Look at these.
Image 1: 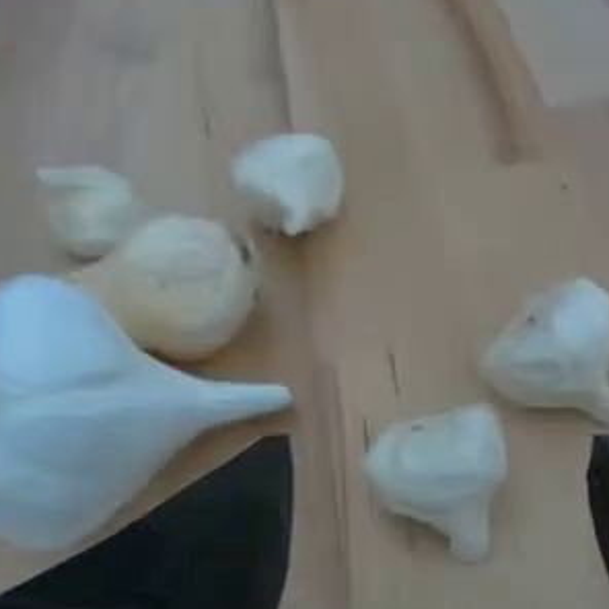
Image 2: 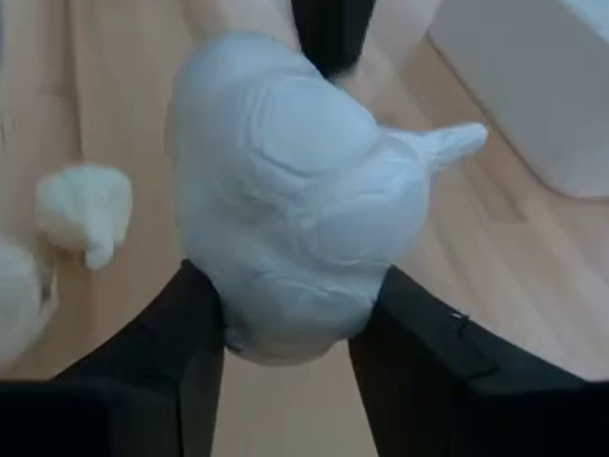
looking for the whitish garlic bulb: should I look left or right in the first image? right
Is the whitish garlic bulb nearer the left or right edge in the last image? left
